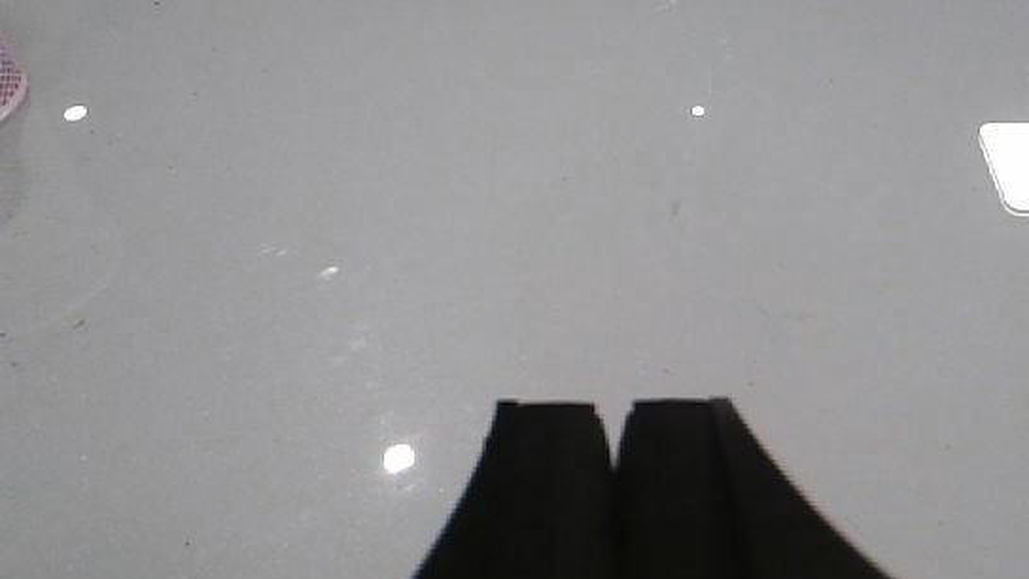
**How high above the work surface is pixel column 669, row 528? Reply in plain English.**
It's 14.4 centimeters up.

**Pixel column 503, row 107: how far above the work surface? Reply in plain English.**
It's 0.0 centimeters up.

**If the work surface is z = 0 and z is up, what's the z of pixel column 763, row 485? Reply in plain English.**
It's 14.5 centimeters up.

